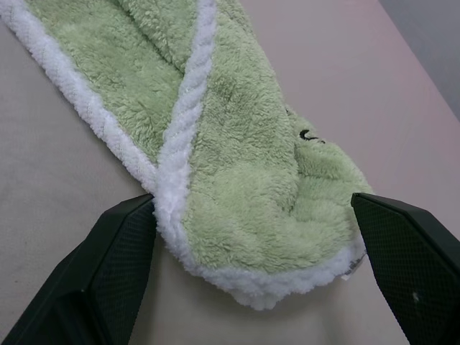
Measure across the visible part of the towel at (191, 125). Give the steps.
Physical size ≈ 6.7 cm
Edge pixels: (129, 171), (271, 68)
Apparent size = √((271 - 129)² + (171 - 68)²) = 175 px
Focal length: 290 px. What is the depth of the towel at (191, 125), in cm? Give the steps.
Distance from the camera = focal length · physical size / apparent size = 290 · 6.7 / 175 = 11.1 cm
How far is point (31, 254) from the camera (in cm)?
8.7
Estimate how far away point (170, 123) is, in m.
0.104
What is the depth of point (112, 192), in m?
0.103
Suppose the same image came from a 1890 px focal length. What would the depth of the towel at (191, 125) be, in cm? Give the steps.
Distance from the camera = focal length · physical size / apparent size = 1890 · 6.7 / 175 = 72.4 cm
